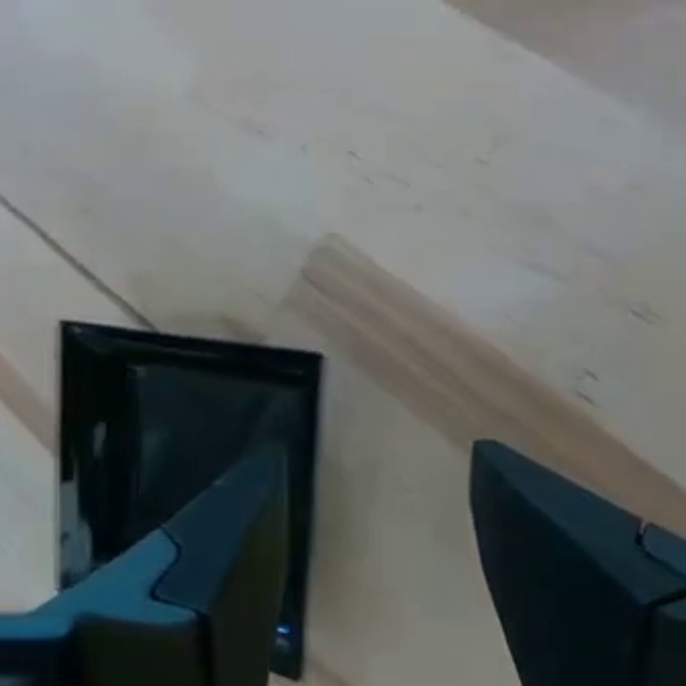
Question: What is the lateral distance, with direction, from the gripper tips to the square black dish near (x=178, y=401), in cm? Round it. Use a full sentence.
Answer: The lateral offset of the square black dish near (x=178, y=401) from the gripper fingertips is 4 centimetres left.

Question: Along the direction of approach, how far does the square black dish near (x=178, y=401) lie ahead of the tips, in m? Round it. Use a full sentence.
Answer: The forward distance from the fingertips along the gripper's axis to the square black dish near (x=178, y=401) is 0.03 metres.

